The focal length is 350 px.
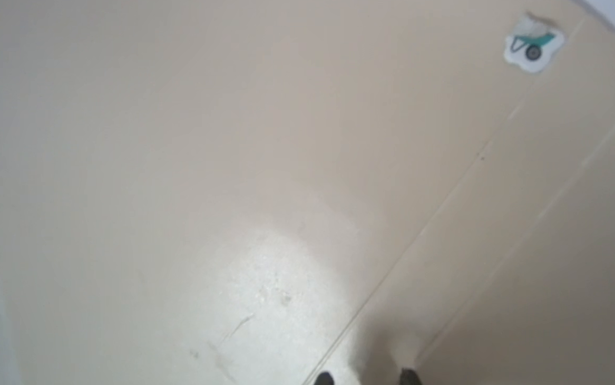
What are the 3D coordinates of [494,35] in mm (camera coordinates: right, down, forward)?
(49, -39, 86)

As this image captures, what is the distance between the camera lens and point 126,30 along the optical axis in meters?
0.137

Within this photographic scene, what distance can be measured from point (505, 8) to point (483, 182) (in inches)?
1.70

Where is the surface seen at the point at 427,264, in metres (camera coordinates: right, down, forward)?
(0.033, 0.019, 0.094)

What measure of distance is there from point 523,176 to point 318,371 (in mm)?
80

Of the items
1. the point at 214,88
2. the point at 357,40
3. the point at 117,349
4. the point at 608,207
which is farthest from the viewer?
the point at 117,349

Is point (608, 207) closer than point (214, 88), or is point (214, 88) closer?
point (608, 207)

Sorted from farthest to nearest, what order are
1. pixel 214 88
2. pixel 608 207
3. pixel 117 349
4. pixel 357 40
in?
pixel 117 349 → pixel 214 88 → pixel 357 40 → pixel 608 207

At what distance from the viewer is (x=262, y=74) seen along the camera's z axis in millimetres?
114

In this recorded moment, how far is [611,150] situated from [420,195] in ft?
0.157

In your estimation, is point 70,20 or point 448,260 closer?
point 448,260

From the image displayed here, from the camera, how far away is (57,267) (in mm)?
156

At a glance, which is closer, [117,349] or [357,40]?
[357,40]

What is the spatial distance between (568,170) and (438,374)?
62mm

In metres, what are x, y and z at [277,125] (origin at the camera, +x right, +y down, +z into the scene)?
(-0.008, -0.019, 0.112)

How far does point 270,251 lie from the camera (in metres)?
0.115

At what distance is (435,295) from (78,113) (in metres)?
0.142

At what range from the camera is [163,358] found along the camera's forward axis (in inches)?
5.29

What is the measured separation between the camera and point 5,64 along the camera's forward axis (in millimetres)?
165

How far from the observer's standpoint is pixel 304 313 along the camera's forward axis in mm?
111

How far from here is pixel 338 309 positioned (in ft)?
0.347

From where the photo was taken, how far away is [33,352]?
0.164 meters
